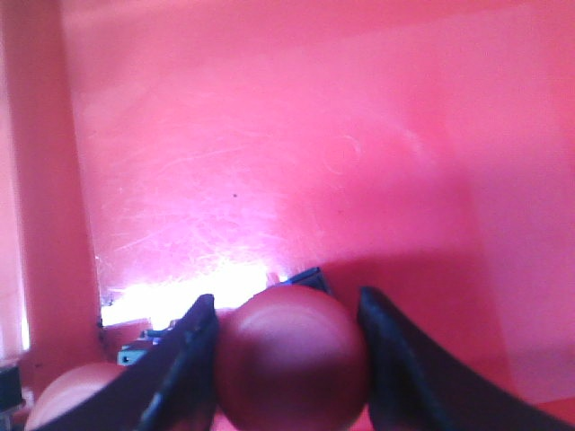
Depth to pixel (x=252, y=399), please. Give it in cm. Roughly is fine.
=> 9 centimeters.
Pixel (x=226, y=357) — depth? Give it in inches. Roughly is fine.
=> 4 inches.
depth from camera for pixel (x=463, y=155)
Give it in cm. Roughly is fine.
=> 18 centimeters.
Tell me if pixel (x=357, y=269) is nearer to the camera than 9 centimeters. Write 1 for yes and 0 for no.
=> 0
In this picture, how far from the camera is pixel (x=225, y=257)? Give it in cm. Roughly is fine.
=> 19 centimeters.
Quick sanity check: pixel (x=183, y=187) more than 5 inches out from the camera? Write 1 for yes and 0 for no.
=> 1
